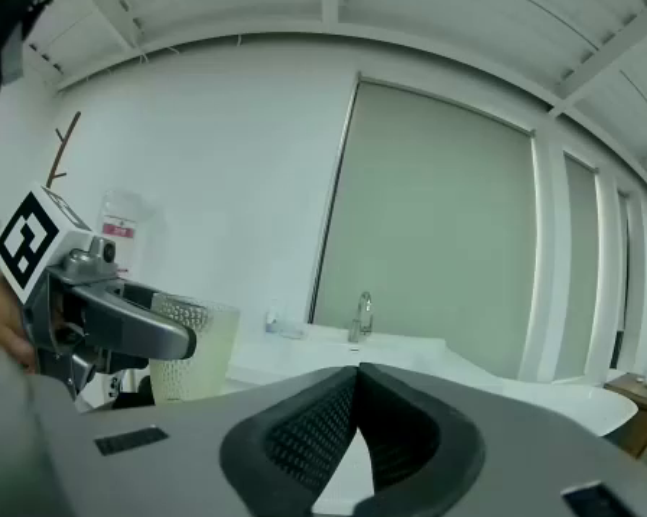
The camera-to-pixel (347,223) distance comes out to 122.8 cm.
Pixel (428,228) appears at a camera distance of 118.7 cm.
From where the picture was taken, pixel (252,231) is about 112.4 cm away.
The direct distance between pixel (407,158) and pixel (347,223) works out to 58.9 cm.
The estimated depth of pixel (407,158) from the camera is 123.5 cm.
